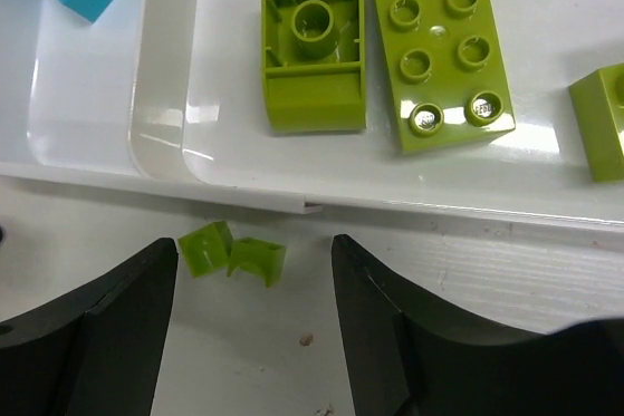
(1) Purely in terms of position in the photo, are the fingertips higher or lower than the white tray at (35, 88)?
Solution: Lower.
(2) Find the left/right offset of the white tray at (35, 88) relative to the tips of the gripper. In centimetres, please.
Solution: Left 9.4 cm.
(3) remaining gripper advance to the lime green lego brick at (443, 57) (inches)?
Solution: 1.1 in.
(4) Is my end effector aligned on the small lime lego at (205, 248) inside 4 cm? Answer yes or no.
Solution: Yes.
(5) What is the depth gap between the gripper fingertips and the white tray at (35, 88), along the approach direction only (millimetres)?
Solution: 73 mm.
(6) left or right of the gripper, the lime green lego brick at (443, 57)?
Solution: Right.
